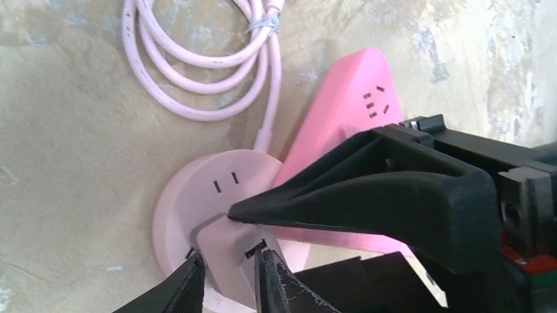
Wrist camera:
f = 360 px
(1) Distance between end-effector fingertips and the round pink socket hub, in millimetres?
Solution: 70
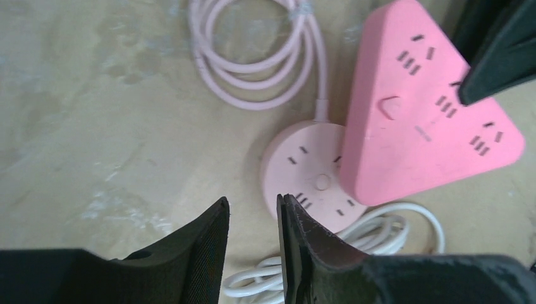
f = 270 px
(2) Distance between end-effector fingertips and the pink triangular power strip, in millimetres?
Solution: 123
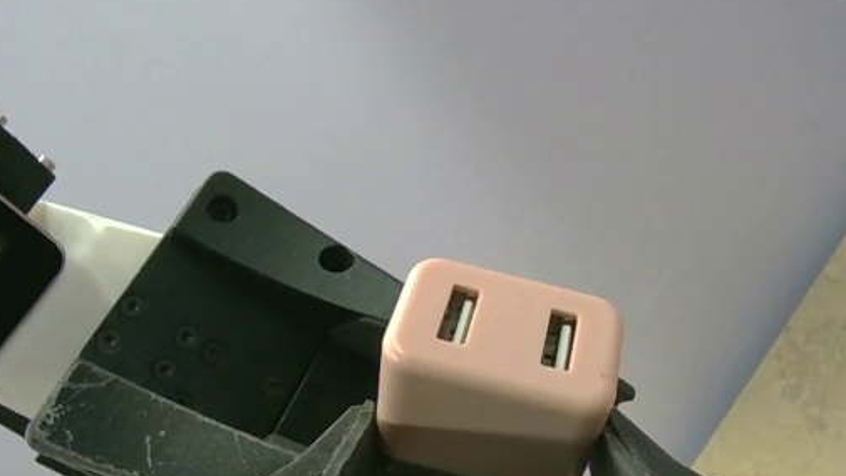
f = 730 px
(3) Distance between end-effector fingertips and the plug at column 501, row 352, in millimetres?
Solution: 31
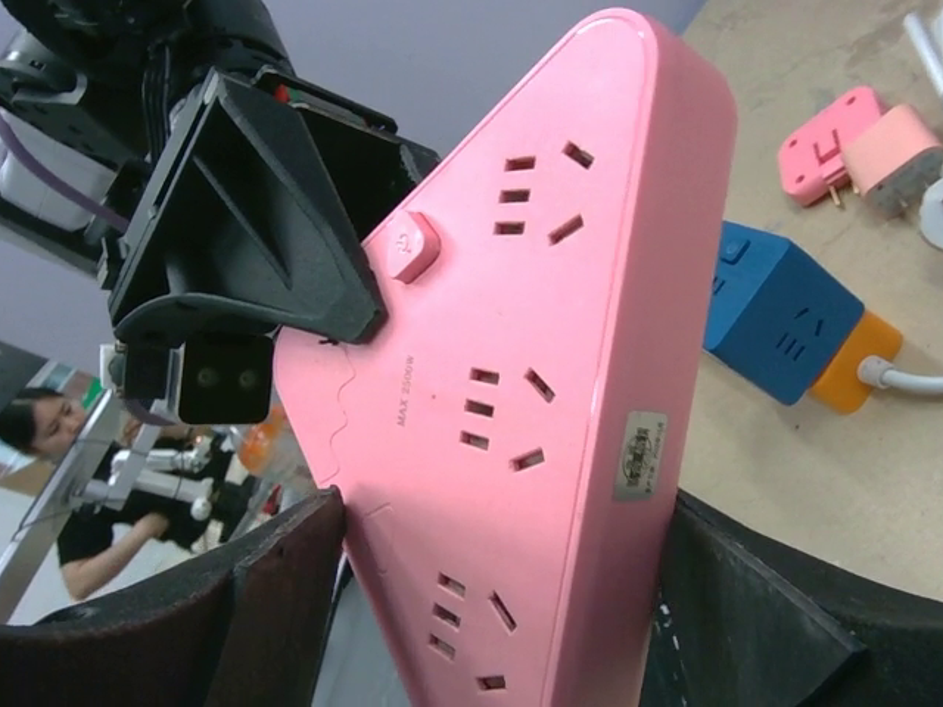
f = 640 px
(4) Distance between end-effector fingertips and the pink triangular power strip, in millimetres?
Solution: 35
